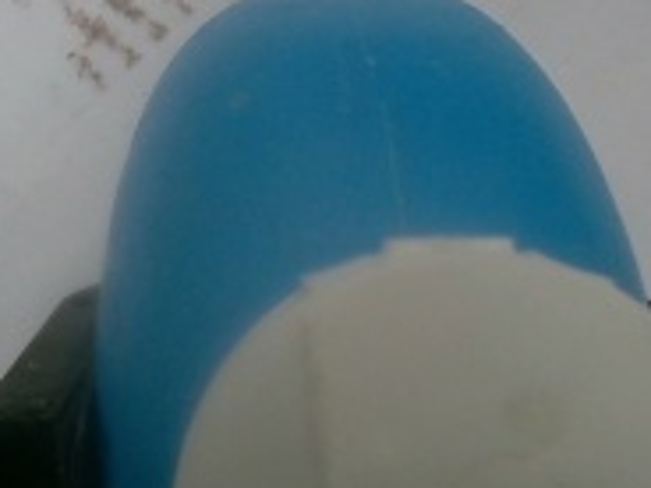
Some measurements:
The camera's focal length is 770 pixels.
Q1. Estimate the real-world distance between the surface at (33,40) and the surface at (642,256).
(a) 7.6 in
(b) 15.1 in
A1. (a) 7.6 in

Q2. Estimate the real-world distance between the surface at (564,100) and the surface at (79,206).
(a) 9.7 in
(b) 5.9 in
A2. (b) 5.9 in

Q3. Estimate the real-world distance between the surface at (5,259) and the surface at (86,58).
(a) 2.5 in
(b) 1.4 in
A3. (a) 2.5 in

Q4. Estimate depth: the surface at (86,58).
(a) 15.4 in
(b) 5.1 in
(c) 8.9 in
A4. (c) 8.9 in

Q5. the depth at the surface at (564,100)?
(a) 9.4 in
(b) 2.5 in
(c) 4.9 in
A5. (a) 9.4 in

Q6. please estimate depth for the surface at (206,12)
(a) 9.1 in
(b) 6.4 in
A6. (a) 9.1 in

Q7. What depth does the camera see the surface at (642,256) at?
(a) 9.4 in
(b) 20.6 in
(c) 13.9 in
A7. (a) 9.4 in

